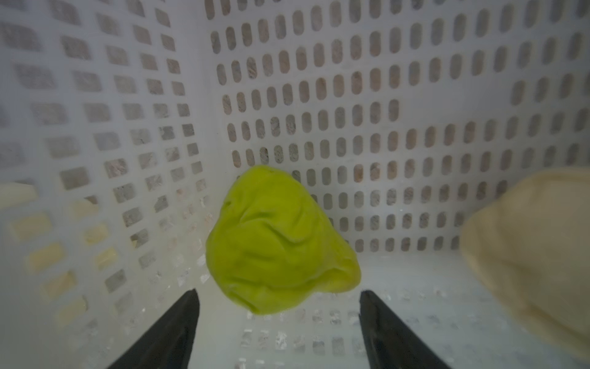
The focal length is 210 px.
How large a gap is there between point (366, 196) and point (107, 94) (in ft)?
0.446

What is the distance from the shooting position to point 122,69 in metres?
0.085

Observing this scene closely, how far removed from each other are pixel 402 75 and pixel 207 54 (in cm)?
10.7

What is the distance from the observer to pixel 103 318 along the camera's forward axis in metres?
0.079

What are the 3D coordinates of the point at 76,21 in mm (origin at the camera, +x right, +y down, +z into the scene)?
(-72, -54, 72)

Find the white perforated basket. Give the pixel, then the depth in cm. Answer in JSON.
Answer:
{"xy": [351, 96], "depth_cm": 11.4}

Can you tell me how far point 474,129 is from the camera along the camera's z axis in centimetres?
11.0

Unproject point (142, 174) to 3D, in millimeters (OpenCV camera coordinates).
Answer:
(-63, -4, 93)

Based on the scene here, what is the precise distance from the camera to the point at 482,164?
114 mm

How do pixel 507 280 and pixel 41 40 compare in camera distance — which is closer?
pixel 41 40

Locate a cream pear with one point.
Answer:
(536, 255)

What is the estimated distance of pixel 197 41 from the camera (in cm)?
11.6

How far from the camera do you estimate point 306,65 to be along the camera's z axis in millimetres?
113

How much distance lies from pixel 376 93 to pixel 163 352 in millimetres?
145

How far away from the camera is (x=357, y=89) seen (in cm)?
11.3

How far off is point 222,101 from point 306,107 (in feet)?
0.167

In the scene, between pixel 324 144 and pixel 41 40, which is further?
pixel 324 144

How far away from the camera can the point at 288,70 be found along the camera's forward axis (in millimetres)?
115
